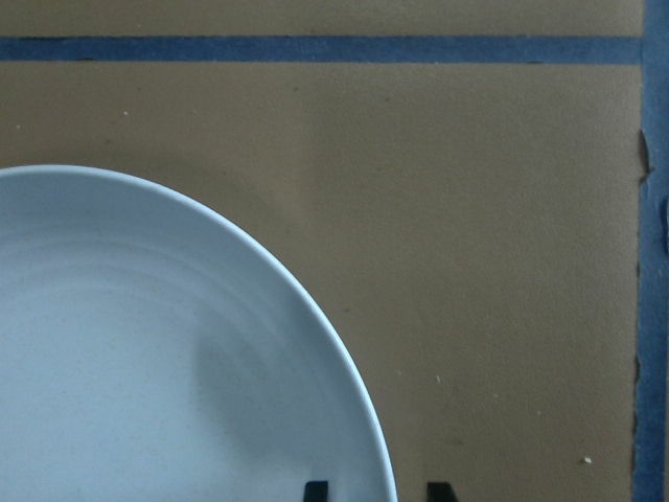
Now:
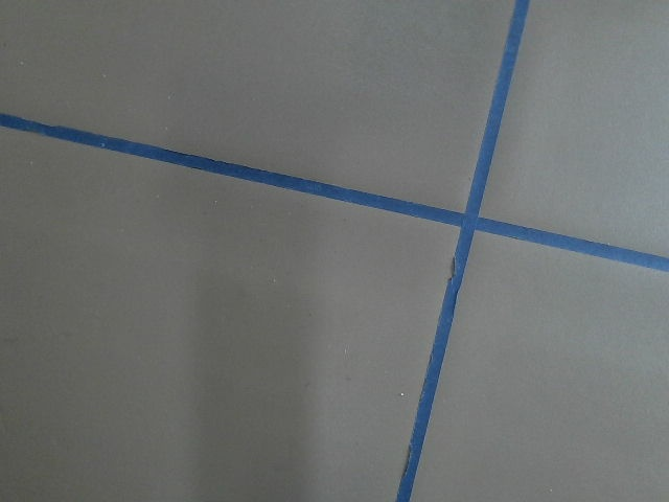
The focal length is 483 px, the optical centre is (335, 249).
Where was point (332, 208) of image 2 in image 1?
[359, 78]
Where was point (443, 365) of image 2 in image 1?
out of view
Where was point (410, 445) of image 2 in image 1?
out of view
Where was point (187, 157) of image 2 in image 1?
[64, 40]
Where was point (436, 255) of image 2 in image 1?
[601, 132]
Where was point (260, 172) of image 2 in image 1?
[204, 37]
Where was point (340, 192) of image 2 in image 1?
[369, 44]
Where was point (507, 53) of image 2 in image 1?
out of view
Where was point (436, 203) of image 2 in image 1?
[576, 25]
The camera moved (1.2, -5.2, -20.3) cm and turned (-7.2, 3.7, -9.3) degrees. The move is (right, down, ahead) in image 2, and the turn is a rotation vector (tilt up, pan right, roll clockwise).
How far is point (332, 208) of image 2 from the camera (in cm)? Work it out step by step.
In image 1: (359, 78)
Lens distortion: small
Corrected for the turn = (359, 78) rotated by (7.2, -3.7, 9.3) degrees = (362, 11)
Shift in y = 11 - 208 = -197 px
Pixels from centre = 11 - 249 = -238 px
Depth = (focal length × move down - pixels from centre × move ahead) / shift = (483 × (-5.2) - (-238) × (-20.3)) / (-197) = (-2511.6 - 4831.4) / (-197) = -7343 / (-197) = 37.3 cm
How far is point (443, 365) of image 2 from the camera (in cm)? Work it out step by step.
In image 1: out of view, so can't triangulate
Depth by eye ≈ 37.6 cm
